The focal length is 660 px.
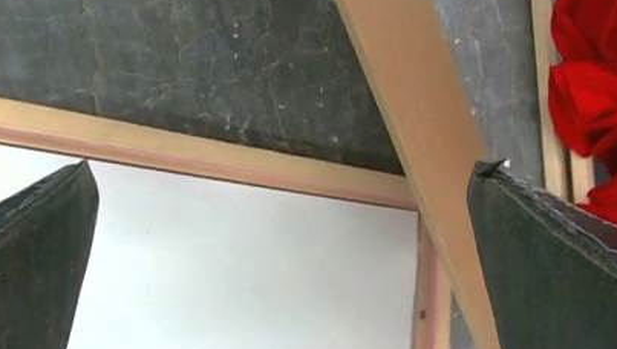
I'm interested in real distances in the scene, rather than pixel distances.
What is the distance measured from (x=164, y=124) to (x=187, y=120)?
1.5cm

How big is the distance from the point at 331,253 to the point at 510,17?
286 millimetres

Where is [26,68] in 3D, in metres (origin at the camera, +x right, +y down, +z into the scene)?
(-0.153, -0.058, 0.349)

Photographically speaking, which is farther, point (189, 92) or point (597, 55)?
point (597, 55)

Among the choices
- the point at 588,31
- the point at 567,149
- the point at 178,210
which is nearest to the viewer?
the point at 178,210

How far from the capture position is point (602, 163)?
558 mm

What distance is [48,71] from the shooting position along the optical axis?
0.355 meters

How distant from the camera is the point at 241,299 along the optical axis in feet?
1.352

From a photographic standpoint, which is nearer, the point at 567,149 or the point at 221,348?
the point at 221,348

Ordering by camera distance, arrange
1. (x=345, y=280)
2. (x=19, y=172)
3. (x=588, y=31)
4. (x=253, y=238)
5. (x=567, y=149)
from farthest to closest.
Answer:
1. (x=567, y=149)
2. (x=588, y=31)
3. (x=345, y=280)
4. (x=253, y=238)
5. (x=19, y=172)

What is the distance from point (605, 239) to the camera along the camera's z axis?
3.90 inches

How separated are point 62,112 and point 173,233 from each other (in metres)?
0.097

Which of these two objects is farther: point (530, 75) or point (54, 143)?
point (530, 75)

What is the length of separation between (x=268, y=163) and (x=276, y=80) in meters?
0.062

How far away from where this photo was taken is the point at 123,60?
379 millimetres

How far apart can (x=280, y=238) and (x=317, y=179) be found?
4.4 cm

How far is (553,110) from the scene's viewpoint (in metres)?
0.539

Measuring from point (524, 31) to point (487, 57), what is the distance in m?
0.061

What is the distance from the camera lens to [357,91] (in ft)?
1.563

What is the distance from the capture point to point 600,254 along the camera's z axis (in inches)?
3.67

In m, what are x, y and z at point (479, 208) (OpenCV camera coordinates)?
(0.036, 0.007, 0.143)

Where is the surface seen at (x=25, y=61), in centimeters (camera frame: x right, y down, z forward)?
(-15.3, -6.1, 34.8)

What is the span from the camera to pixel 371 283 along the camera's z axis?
0.469 metres
